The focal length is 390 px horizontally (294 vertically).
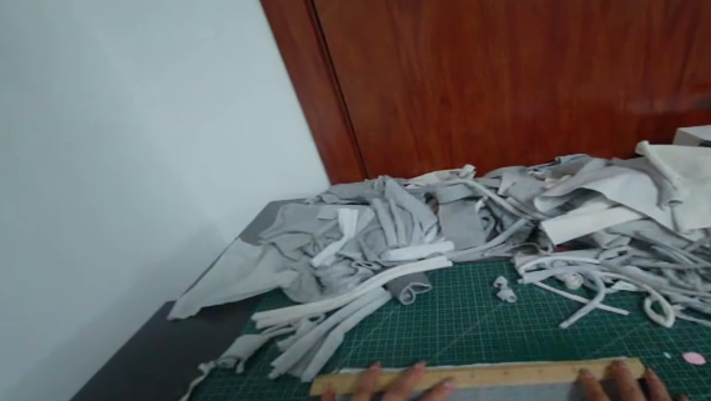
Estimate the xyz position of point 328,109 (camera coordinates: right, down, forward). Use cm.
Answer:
(-5.2, -25.4, 84.1)

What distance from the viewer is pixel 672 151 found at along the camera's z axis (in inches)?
19.92

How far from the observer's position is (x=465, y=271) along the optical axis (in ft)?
1.780

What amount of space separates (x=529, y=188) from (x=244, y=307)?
0.496 meters

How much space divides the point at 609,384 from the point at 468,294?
203 millimetres

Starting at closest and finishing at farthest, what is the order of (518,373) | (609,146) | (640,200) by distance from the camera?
(518,373), (640,200), (609,146)

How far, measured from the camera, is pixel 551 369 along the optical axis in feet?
1.203

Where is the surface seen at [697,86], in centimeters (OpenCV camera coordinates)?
(68.1, -30.6, 67.1)

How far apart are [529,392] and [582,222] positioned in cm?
27.6

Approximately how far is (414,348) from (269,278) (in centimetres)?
25.3

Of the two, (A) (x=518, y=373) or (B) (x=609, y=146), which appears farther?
(B) (x=609, y=146)

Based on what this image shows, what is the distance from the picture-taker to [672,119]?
72.0cm

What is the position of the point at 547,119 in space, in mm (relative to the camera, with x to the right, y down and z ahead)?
(412, -234, 785)

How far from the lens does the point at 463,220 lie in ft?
2.052

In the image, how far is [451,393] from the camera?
370 mm

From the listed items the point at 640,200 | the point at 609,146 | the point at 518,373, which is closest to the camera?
the point at 518,373

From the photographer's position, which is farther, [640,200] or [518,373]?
[640,200]

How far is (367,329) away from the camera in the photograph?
0.486 metres

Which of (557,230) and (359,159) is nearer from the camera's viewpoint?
(557,230)

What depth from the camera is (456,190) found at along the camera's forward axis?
0.669m

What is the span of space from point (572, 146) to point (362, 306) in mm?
654

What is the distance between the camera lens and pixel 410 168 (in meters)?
0.897

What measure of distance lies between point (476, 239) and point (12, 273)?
3.329 feet
